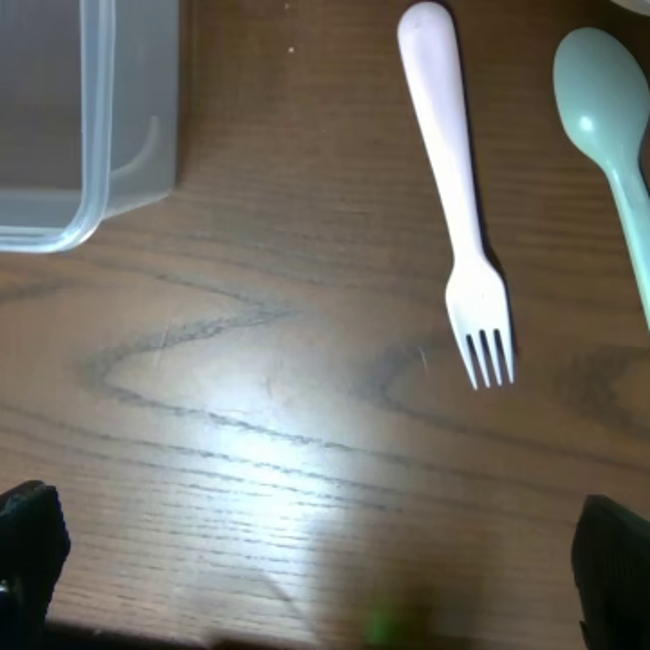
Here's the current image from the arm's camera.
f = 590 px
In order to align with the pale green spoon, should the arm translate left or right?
Right
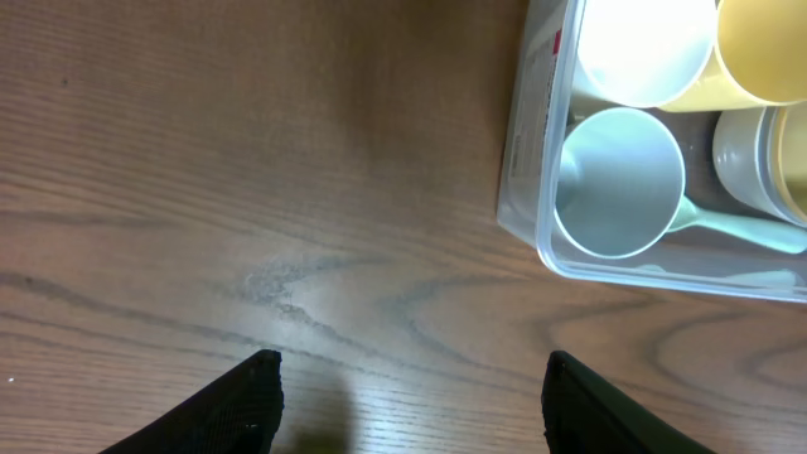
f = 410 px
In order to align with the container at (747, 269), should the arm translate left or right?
Right
